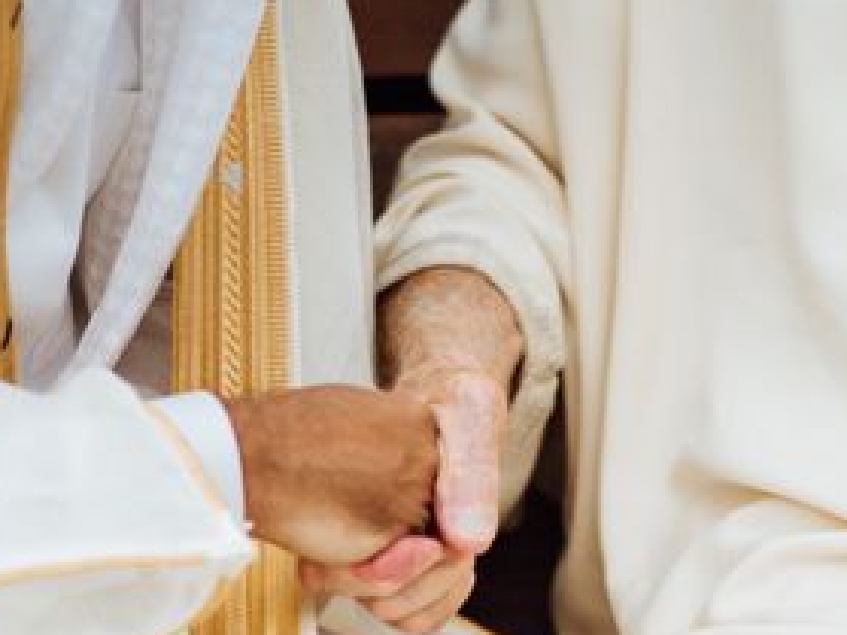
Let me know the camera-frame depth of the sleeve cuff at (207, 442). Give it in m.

About 1.28 metres

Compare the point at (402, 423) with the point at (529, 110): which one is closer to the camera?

The point at (402, 423)

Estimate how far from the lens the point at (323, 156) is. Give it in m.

About 1.48 metres

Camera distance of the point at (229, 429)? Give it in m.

About 1.29 metres

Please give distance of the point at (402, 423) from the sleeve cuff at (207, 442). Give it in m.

About 0.09 metres

